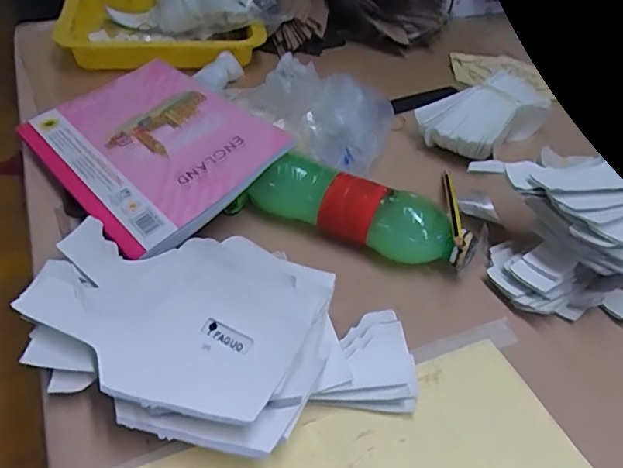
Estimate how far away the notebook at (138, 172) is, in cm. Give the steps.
Edges: (126, 257), (274, 126)
Actual size ≈ 18.8 cm
Size in pixels = √((274 − 126)² + (257 − 126)²) = 198 px
Focal length ≈ 540 px
Distance = focal length × actual size / size in pixels = 540 × 18.8 / 198 = 51.3 cm
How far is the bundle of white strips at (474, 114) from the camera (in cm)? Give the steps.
Edges: (426, 146), (539, 93)
Actual size ≈ 14.0 cm
Size in pixels = √((539 − 426)² + (146 − 93)²) = 125 px
Distance = focal length × actual size / size in pixels = 540 × 14.0 / 125 = 60.5 cm
